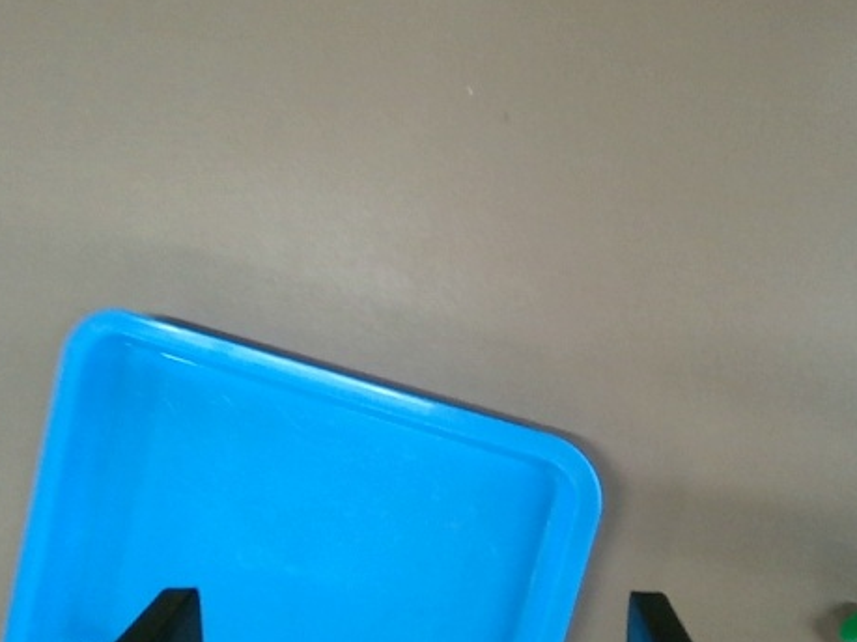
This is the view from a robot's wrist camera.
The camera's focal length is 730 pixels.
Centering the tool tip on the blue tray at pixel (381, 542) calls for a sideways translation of 0.037 m left.
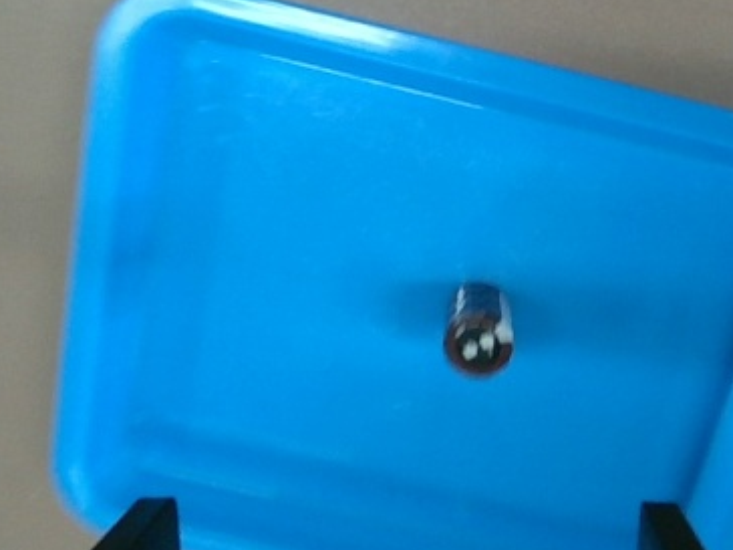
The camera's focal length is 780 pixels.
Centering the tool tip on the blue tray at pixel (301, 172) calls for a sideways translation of 0.061 m left.
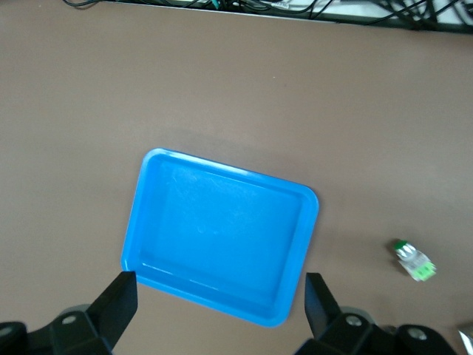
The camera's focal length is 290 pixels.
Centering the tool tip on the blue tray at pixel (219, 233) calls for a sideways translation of 0.028 m left.
